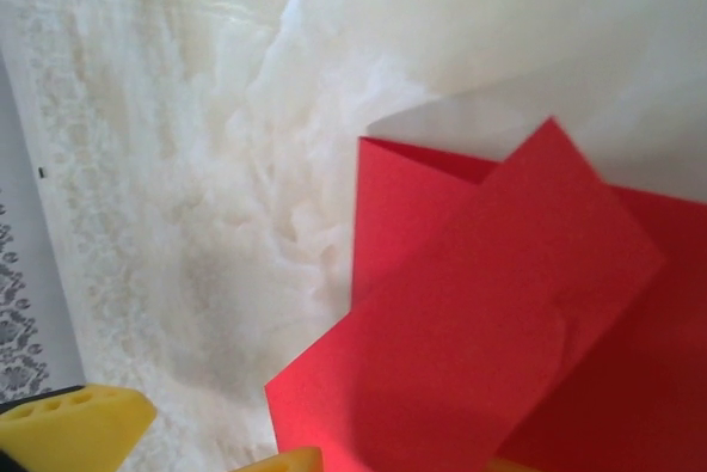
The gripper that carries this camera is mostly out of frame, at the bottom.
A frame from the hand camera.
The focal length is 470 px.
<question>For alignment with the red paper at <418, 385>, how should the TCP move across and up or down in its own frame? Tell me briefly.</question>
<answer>It needs 5 millimeters to the right and 24 millimeters up.</answer>
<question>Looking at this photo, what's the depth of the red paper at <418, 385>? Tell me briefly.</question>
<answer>Approximately 79 millimeters.</answer>
